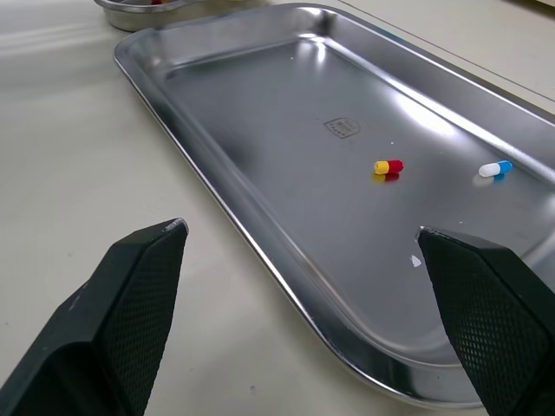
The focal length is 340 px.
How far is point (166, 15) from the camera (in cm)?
29.8
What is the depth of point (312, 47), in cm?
31.2
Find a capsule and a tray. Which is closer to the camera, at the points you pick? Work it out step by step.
Capsule: pixel (492, 169), depth ~ 20.4 cm
Tray: pixel (282, 100), depth ~ 25.2 cm
Comparison: 20.4 < 25.2
Closer to the camera: capsule
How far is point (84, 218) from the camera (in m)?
0.170
